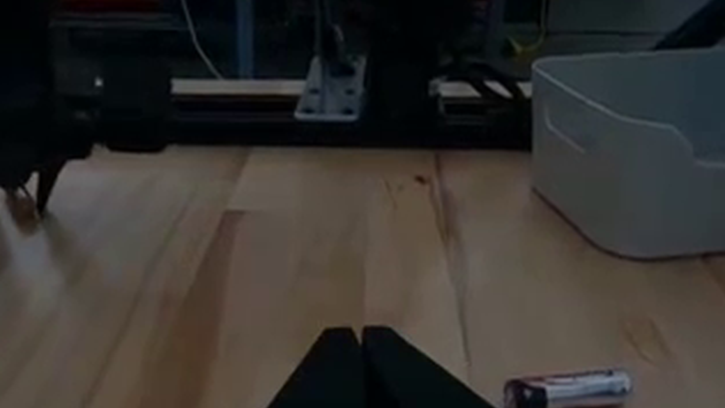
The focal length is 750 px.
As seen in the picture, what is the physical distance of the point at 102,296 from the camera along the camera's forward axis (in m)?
0.380

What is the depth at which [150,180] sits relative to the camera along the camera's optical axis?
1.701 feet

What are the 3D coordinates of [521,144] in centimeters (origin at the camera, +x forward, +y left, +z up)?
(57.7, -11.8, 4.5)

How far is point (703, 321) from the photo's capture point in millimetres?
373

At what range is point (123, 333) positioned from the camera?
0.350 metres

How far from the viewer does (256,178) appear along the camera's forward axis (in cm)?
52.6

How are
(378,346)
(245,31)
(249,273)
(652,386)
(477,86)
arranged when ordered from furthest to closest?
(245,31) > (477,86) > (249,273) > (652,386) > (378,346)

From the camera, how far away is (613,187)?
41.8cm

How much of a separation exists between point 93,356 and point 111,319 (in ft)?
0.101

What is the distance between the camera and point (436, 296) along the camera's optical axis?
0.389 meters

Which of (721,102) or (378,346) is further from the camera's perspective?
(721,102)

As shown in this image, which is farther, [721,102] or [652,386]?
[721,102]

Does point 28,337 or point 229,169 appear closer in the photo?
point 28,337

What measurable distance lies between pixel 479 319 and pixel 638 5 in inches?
164.23

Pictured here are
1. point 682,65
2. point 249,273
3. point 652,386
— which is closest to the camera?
point 652,386

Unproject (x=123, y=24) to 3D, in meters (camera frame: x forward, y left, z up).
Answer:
(3.431, 1.124, 0.841)

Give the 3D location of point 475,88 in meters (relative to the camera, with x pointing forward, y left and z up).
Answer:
(0.619, -0.090, 0.093)

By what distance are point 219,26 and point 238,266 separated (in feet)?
9.049

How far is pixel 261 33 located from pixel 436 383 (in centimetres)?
292.8

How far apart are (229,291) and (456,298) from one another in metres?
0.118

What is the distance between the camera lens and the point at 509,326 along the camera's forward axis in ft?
1.201

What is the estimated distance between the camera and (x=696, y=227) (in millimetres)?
414

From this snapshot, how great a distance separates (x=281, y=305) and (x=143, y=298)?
2.87 inches
